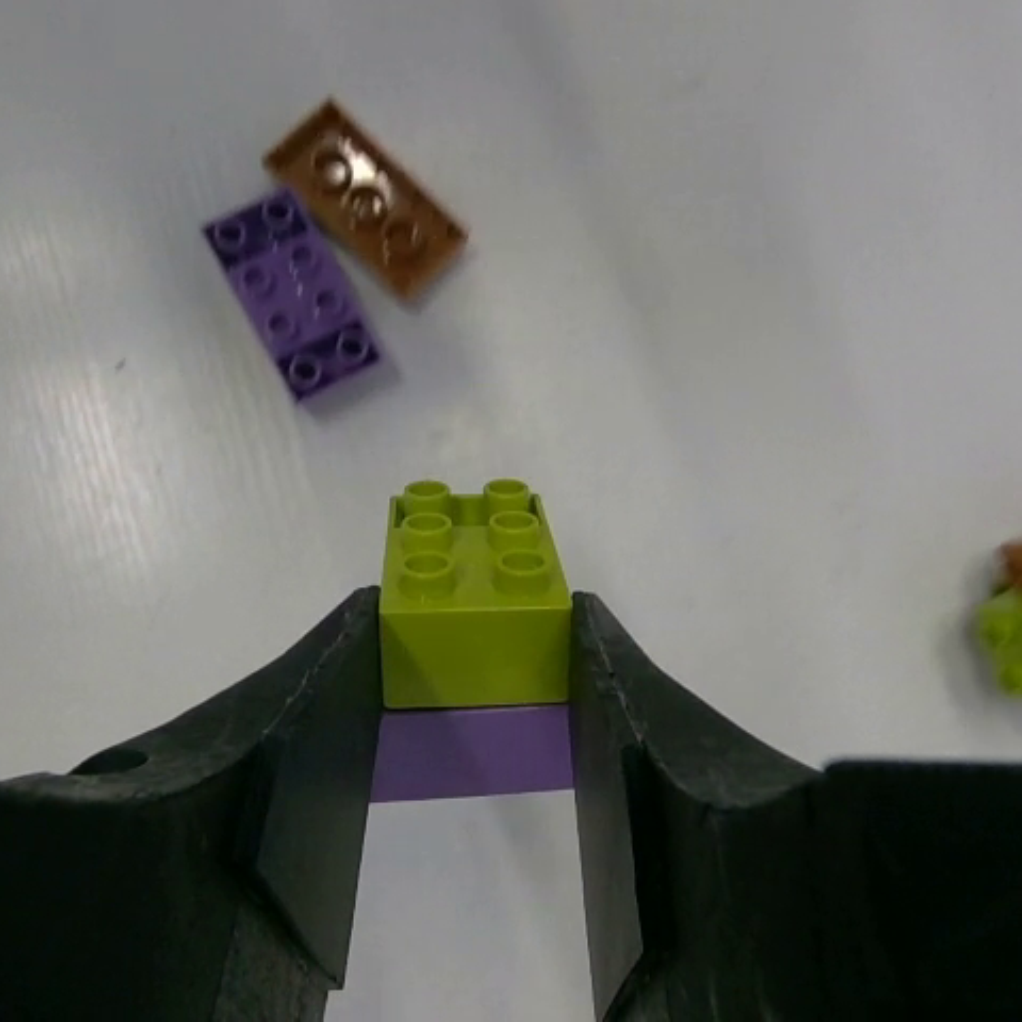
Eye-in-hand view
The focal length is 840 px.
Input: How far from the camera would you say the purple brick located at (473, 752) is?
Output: approx. 14.2 cm
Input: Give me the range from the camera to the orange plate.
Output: approx. 27.0 cm
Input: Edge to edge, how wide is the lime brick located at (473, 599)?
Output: approx. 3.1 cm
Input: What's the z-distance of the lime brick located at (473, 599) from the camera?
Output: approx. 13.6 cm
